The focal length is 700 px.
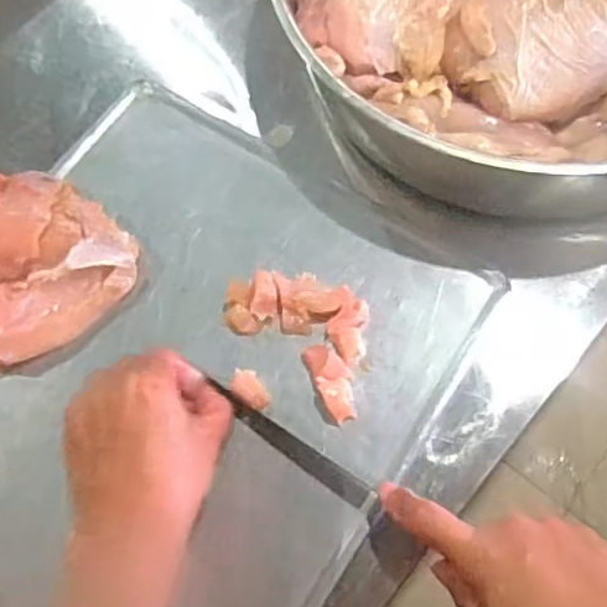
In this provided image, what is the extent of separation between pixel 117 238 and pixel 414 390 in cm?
22.5

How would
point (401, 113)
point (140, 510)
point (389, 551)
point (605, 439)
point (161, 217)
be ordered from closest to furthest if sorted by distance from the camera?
point (140, 510), point (389, 551), point (401, 113), point (161, 217), point (605, 439)

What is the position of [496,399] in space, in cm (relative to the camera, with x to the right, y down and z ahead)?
(12.5, 6.2, 43.6)

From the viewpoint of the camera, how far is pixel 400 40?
0.47 meters

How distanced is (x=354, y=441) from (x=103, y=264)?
0.674ft

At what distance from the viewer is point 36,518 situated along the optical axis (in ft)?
1.51

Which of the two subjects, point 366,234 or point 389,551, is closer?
point 389,551

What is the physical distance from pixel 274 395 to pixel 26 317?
16.7cm

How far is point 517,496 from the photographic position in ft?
3.79

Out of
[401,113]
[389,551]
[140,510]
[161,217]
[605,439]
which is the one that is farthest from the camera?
[605,439]

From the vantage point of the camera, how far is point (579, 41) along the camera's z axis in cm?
42.3

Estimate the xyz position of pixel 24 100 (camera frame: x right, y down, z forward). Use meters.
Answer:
(-0.211, -0.157, 0.576)

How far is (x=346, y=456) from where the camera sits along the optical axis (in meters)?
0.43

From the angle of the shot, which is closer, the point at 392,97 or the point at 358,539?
the point at 358,539

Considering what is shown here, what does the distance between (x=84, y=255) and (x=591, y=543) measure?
1.177 feet

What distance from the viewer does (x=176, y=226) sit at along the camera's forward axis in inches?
20.33

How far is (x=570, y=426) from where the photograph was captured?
116.4 cm

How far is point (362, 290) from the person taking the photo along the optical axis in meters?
0.47

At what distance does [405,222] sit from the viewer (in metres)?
0.48

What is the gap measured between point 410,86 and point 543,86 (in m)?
0.09

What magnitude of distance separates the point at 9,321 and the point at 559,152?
370 mm

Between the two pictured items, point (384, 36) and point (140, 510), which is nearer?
point (140, 510)

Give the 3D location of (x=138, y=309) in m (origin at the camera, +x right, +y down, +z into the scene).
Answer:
(-0.108, 0.003, 0.494)
